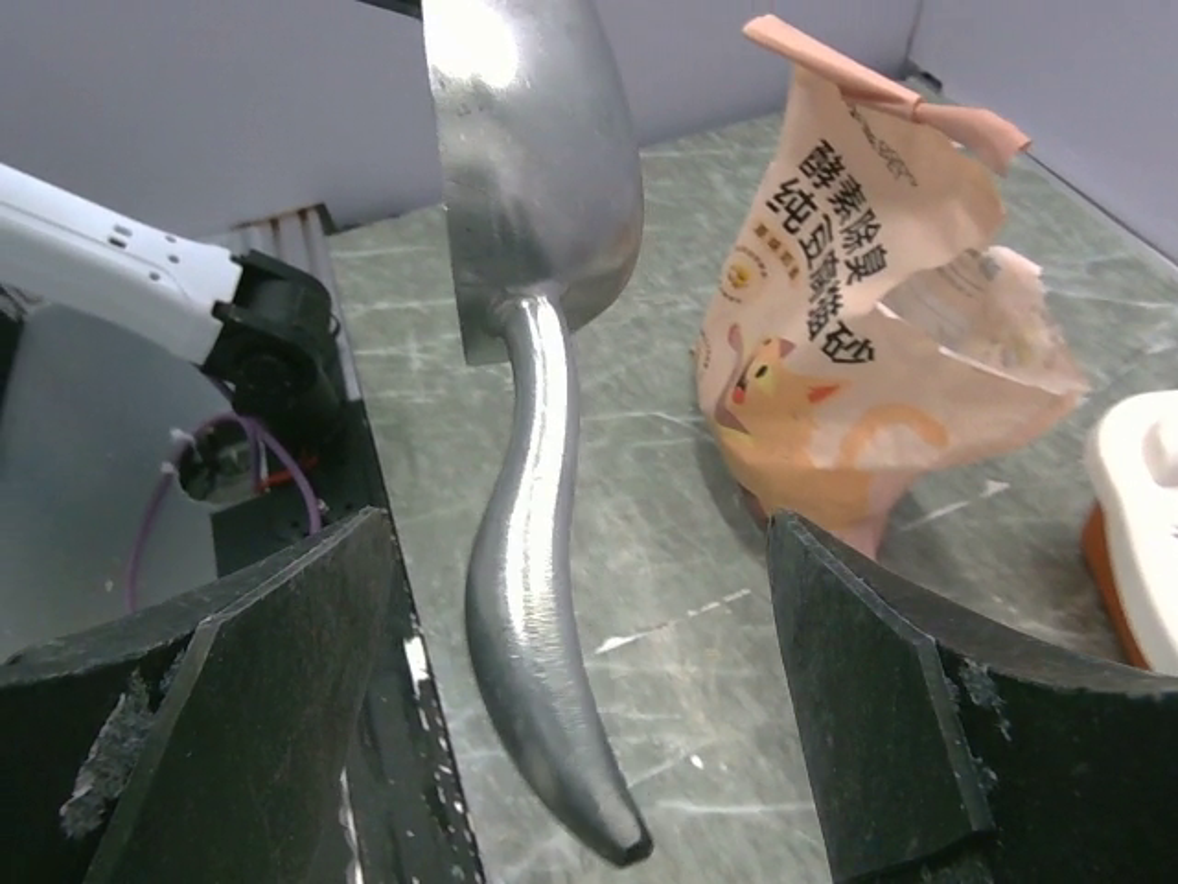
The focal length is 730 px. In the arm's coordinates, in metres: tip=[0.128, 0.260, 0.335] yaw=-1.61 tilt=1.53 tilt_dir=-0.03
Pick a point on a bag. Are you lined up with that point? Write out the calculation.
Bag: pixel (880, 348)
Going straight down, the gripper lands at: (576, 528)
Offset right in the picture ≈ 0.134 m
Offset up in the picture ≈ 0.183 m
Picture right, in the arm's axes = (cos(yaw), sin(yaw)) = (cos(-1.61), sin(-1.61)) = (-0.039, -0.999)
Picture up, in the arm's axes = (-sin(yaw), cos(yaw)) = (0.999, -0.039)
Move = offset right × picture right + offset up × picture up = 0.134 × (-0.039, -0.999) + 0.183 × (0.999, -0.039) = (0.178, -0.141) m
Goal = tip + move = (0.128, 0.260) + (0.178, -0.141) = (0.306, 0.119) m
Distance to move = √(0.178² + (-0.141)²) = 0.227 m
Lined up (within 0.02 m)? 0.227 ≥ 0.02, so no
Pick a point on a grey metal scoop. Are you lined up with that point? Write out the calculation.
Grey metal scoop: pixel (538, 146)
Going straight down, the gripper lands at: (576, 528)
Offset right in the picture ≈ -0.003 m
Offset up in the picture ≈ 0.044 m
Picture right, in the arm's axes = (cos(yaw), sin(yaw)) = (cos(-1.61), sin(-1.61)) = (-0.039, -0.999)
Picture up, in the arm's axes = (-sin(yaw), cos(yaw)) = (0.999, -0.039)
Move = offset right × picture right + offset up × picture up = -0.003 × (-0.039, -0.999) + 0.044 × (0.999, -0.039) = (0.044, 0.001) m
Goal = tip + move = (0.128, 0.260) + (0.044, 0.001) = (0.172, 0.261) m
Distance to move = √(0.044² + 0.001²) = 0.044 m
Lined up (within 0.02 m)? 0.044 ≥ 0.02, so no
